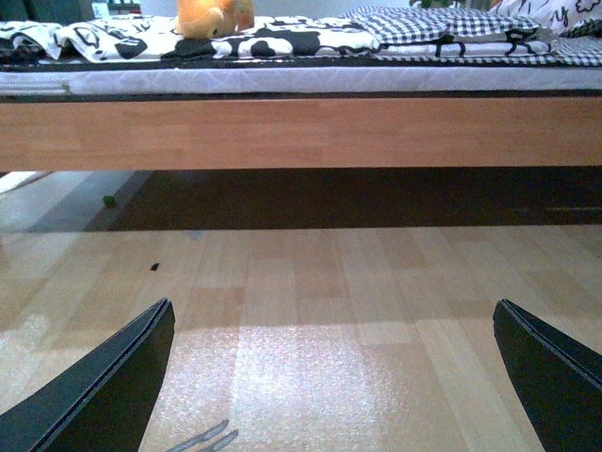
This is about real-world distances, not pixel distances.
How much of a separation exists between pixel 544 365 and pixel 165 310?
91 millimetres

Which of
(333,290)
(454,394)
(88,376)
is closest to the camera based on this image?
(88,376)

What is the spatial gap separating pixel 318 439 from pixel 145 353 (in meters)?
0.624

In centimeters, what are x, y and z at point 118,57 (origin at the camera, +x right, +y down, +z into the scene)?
(-45.5, -42.9, 92.7)

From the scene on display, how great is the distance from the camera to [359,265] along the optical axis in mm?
1044

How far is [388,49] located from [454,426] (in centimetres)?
85.1

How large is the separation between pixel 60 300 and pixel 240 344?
1.591 ft

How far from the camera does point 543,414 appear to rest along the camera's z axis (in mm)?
84

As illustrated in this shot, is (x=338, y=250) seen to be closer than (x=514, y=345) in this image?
No

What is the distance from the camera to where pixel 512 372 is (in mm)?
94

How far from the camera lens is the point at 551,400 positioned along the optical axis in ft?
0.267

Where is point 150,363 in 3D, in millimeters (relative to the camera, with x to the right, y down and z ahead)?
(-35, 31, 86)

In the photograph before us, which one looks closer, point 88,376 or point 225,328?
point 88,376

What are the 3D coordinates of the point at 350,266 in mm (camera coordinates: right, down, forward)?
(136, 103, 1037)

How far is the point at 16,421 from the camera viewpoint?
0.063m

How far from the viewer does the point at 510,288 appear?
3.124 ft

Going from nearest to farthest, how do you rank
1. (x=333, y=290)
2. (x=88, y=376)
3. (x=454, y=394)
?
(x=88, y=376)
(x=454, y=394)
(x=333, y=290)

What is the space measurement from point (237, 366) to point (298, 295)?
251 millimetres

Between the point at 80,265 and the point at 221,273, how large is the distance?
0.406 metres

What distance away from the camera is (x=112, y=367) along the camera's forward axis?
7.4 cm

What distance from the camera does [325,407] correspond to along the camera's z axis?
671 millimetres

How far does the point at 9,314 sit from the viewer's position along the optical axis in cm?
88.5

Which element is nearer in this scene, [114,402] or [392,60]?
[114,402]
